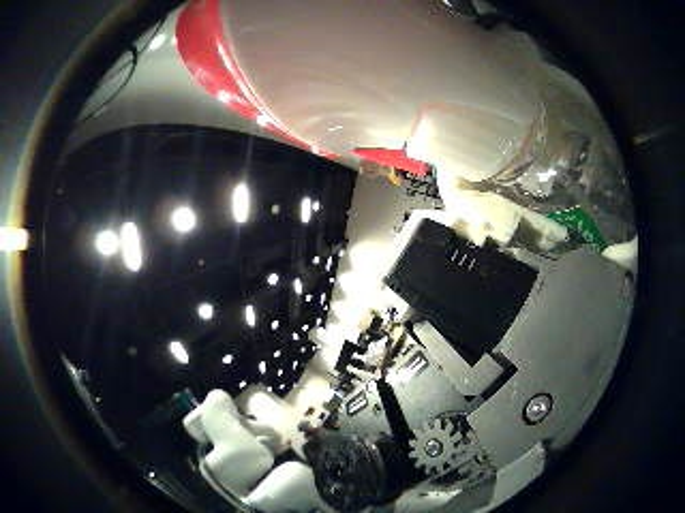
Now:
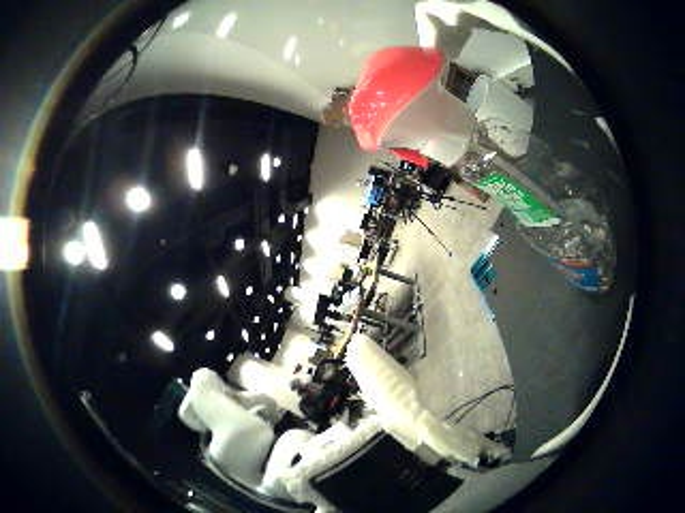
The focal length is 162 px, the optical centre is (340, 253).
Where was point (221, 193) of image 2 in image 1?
[262, 229]
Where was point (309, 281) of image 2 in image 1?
[336, 324]
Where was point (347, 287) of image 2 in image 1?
[374, 336]
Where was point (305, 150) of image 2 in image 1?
[343, 199]
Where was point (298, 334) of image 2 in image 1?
[317, 377]
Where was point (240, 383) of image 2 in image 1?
[248, 411]
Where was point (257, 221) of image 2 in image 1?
[293, 258]
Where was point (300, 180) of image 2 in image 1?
[337, 225]
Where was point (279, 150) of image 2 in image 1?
[319, 196]
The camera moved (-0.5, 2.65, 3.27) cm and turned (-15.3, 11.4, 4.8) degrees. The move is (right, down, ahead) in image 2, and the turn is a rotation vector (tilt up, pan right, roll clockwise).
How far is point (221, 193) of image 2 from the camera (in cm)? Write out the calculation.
Match in image 1: (262, 229)
Lens distortion: too large to triangulate
Depth by eye ≈ 289.0 cm
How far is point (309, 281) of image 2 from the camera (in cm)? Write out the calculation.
Match in image 1: (336, 324)
Lens distortion: small
With the camera's turn undone = (336, 324) rotated by (15.3, -11.4, -4.8) degrees = (309, 279)
Parallax in y = 279 - 281 = -2 px, too small to triangulate
Depth by eye ≈ 757.9 cm
